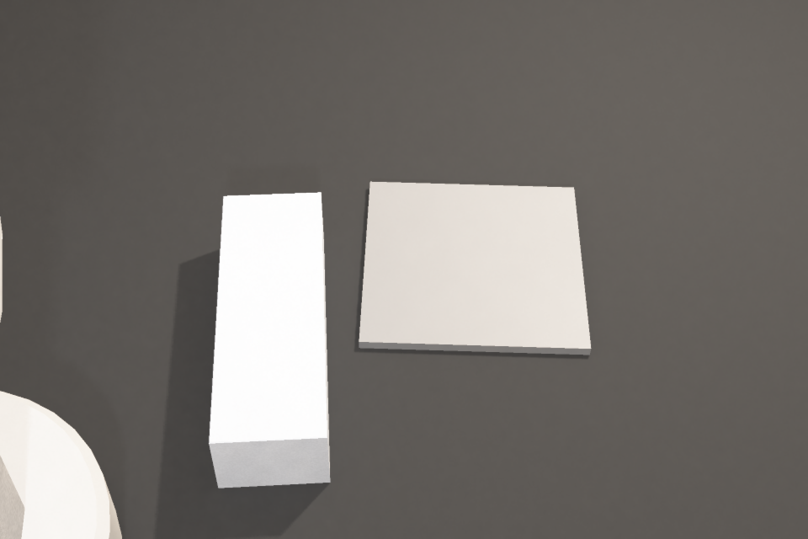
Input: What's the camera's distance to the tile @ (473, 269)? I need it in millimetres. Just the number.
Output: 527
Input: Find the distance between the block @ (270, 344) and the camera. I need it in millimetres. Just the number.
Output: 459
Input: Is the spot at (507, 334) less than 200 millimetres from the camera?
Output: no
Input: what's the real distance the block @ (270, 344) to the spot at (531, 130)
I need it in millimetres. Just the number.
Output: 215
Input: How long would a straight line from the tile @ (473, 269) to the spot at (510, 511) be? I need it in millimetres. Just the number.
Output: 126
Input: Seen from the camera, which is farther off, the spot at (531, 130) or the spot at (113, 465)?
Output: spot at (531, 130)
Input: What depth would a depth sensor at the camera report for the spot at (361, 344)? I need it in millimetres. Just the number.
Output: 498
Input: distance camera the spot at (228, 7)
I need it in millimetres. Just the number.
Output: 672
